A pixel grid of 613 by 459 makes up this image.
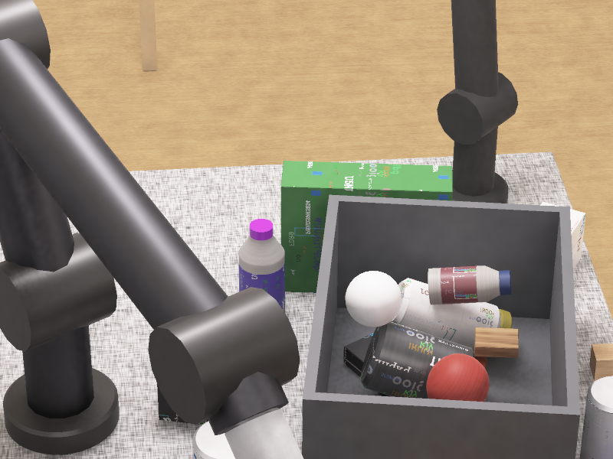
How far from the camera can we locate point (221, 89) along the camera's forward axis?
14.875 feet

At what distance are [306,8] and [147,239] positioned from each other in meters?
2.912

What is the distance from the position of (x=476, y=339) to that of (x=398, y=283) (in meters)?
0.210

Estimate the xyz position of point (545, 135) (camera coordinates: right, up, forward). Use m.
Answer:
(0.532, 0.208, 4.378)

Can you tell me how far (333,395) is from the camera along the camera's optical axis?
7.040ft

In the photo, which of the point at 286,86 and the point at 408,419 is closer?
the point at 408,419

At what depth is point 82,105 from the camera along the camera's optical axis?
447.3 cm

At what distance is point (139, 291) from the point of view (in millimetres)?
1992

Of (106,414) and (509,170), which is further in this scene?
(509,170)

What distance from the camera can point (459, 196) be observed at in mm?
2708

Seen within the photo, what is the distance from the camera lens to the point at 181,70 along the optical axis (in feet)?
15.106

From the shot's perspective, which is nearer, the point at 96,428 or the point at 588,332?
the point at 96,428

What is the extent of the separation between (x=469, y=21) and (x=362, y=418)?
25.59 inches

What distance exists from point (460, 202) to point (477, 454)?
15.91 inches

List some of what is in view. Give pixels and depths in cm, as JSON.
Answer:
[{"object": "ball", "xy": [373, 298], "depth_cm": 230.1}, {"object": "jar", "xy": [447, 316], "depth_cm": 241.5}]

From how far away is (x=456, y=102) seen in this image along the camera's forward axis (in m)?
2.624

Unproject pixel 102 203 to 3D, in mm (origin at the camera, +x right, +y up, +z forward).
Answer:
(-210, 26, 2026)

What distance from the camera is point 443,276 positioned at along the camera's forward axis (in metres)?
2.376
